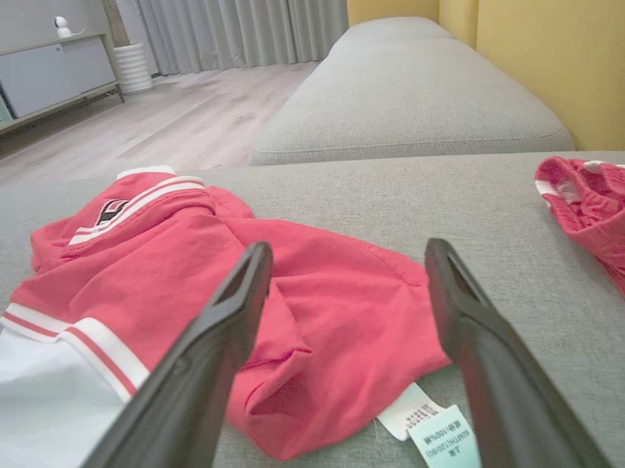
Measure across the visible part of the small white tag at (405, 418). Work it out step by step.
Real span ≈ 2.4 cm
Edge pixels: (390, 433), (428, 397)
Span in the image = √((428 - 390)² + (433 - 397)²) = 52 px
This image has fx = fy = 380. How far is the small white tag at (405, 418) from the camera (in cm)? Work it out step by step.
Distance = focal length × real span / span in the image = 380 × 2.4 / 52 = 17.5 cm
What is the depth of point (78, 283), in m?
0.24
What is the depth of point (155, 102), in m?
2.70
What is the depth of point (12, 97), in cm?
197.0
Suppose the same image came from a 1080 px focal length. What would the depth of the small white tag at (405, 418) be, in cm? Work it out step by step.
Distance = focal length × real span / span in the image = 1080 × 2.4 / 52 = 49.8 cm
